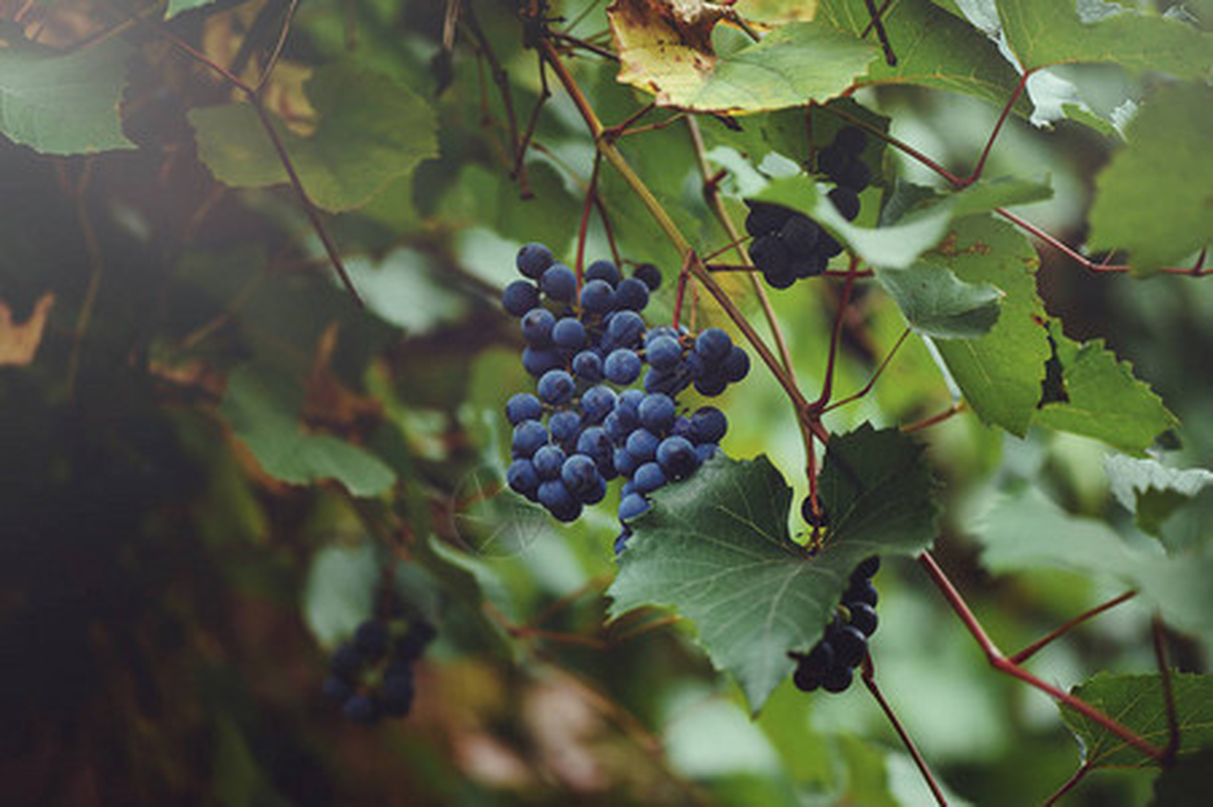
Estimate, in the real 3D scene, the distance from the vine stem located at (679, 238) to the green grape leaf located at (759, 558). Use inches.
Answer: About 5.2 in, straight-line.
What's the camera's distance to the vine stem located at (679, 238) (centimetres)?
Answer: Roughly 54.2 cm from the viewpoint.
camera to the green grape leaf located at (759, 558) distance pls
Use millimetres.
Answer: 489 mm or so.
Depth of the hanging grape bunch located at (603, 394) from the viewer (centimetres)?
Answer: I'd estimate 51.9 cm.
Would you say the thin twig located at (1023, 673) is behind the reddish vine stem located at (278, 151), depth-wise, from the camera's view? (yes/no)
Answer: No
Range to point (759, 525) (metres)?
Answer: Looks like 0.499 m.
